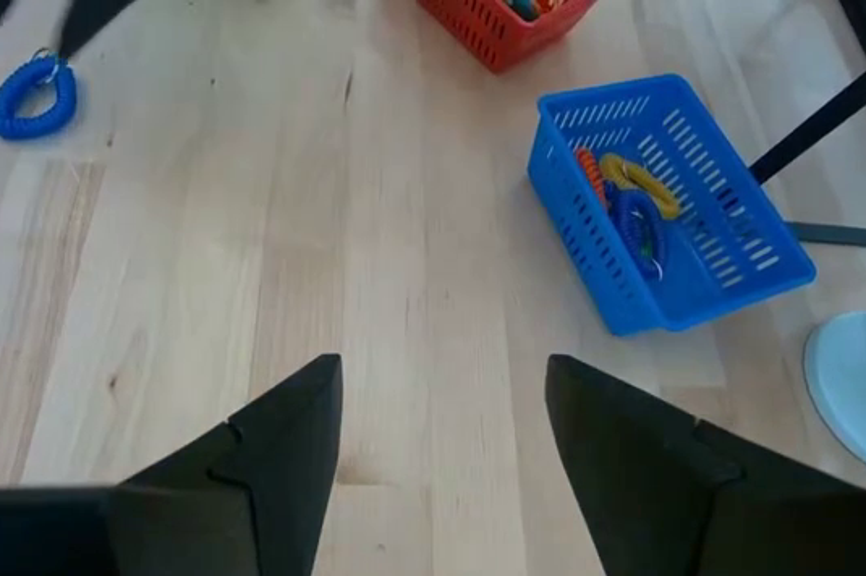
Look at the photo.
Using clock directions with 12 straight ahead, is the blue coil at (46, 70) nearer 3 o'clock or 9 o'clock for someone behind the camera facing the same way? 9 o'clock
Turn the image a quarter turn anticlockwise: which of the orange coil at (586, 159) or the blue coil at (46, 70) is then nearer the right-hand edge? the orange coil
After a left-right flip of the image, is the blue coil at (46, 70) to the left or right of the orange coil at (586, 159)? right
